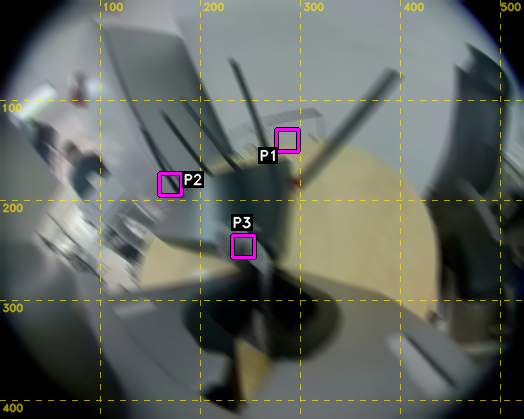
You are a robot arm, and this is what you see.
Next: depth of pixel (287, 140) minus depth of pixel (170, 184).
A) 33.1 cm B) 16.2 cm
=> B) 16.2 cm
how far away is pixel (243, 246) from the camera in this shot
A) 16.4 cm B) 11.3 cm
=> B) 11.3 cm
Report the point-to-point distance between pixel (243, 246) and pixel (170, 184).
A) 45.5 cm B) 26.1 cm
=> B) 26.1 cm
